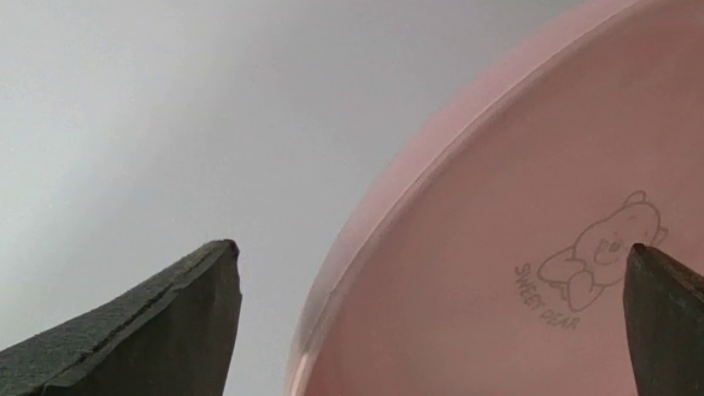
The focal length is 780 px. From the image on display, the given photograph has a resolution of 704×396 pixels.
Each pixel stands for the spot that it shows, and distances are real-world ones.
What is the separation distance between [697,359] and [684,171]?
0.342 ft

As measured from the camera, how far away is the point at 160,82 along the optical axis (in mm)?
333

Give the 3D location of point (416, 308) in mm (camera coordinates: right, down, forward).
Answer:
(16, 27, 194)

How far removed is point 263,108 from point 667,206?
0.654 feet

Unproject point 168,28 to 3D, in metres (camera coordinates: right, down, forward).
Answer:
(-0.072, -0.068, 0.320)

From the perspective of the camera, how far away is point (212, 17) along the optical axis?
321mm

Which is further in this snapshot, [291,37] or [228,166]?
[228,166]

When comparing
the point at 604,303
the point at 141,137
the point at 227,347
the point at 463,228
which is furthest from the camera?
the point at 141,137

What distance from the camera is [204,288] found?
0.416ft

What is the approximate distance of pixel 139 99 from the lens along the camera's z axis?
1.101 feet

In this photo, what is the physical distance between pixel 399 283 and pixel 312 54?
18.1cm

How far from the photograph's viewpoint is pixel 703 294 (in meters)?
0.108

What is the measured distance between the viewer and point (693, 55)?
0.165 m

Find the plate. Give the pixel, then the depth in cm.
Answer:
[670, 196], 20.1 cm

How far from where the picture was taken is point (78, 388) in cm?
8.6

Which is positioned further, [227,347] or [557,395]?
[557,395]

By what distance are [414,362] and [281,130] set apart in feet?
0.592

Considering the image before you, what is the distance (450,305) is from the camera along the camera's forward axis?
200 millimetres
